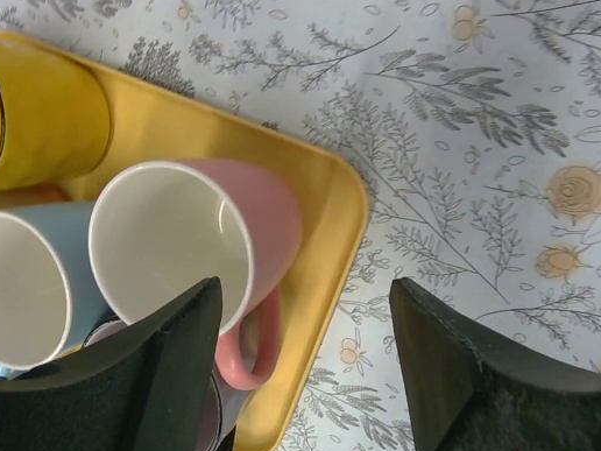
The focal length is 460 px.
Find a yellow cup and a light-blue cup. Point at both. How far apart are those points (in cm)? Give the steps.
Yellow cup: at (20, 114), depth: about 23.9 cm
Light-blue cup: at (26, 298), depth: about 25.8 cm
Offset in the image plane: about 10.1 cm
Depth offset = 25.8 - 23.9 = 1.9 cm
Total distance = sqrt(offset in the image plane^2 + depth offset^2) = sqrt(10.1^2 + 1.9^2) = 10.3 cm
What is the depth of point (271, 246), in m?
0.205
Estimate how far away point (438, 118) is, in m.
0.252
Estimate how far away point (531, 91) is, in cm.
23.6
